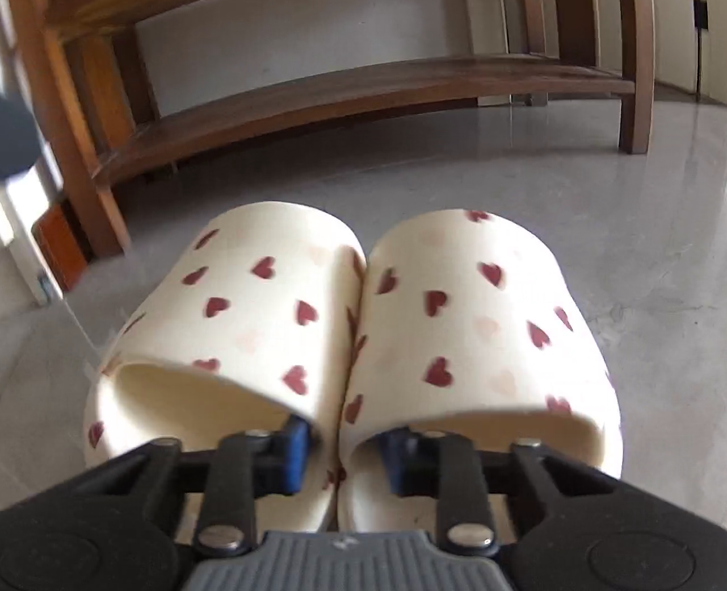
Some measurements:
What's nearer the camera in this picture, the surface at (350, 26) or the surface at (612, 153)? surface at (612, 153)
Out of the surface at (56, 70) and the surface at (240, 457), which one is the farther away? surface at (56, 70)
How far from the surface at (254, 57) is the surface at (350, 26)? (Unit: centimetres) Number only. 16.0
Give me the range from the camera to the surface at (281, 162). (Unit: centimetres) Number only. 54.1
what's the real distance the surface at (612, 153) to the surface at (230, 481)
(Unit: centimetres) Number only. 53.1
